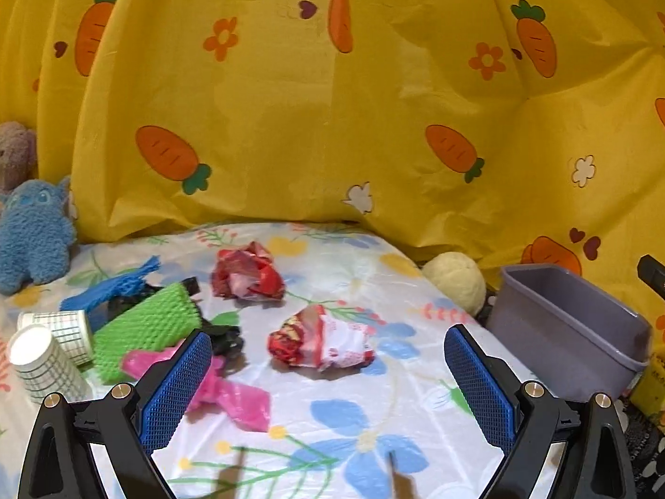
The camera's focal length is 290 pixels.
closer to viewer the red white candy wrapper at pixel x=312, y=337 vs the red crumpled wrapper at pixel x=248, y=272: red white candy wrapper
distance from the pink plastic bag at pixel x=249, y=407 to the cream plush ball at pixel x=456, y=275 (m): 0.412
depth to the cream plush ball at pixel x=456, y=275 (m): 0.474
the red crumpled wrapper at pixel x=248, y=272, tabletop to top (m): 0.056
